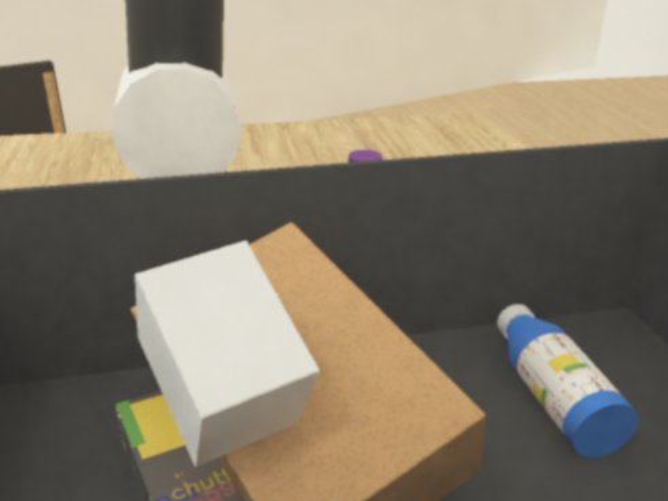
Prompt: I want to know how far the box at (222, 350) is from the camera. Tell me briefly.
Response: Maybe 32.9 cm.

Prompt: I want to know how far the bottle at (568, 384) is from the camera. Tell me briefly.
Response: Maybe 50.2 cm.

Prompt: I want to know how far the spot at (344, 369) is from the camera. Tell me briefly.
Response: Maybe 40.6 cm.

Prompt: I want to know how far the spot at (306, 436) is from the camera. Tell me briefly.
Response: Maybe 37.7 cm.

Prompt: I want to know how far the spot at (491, 138) is from the camera. Tell me briefly.
Response: Maybe 111.8 cm.

Prompt: I want to know how far the spot at (140, 376) is from the camera. Tell me briefly.
Response: Maybe 57.0 cm.

Prompt: how far away is the spot at (361, 407) from the camera in this shot
Tell me briefly.
Response: Maybe 38.6 cm.

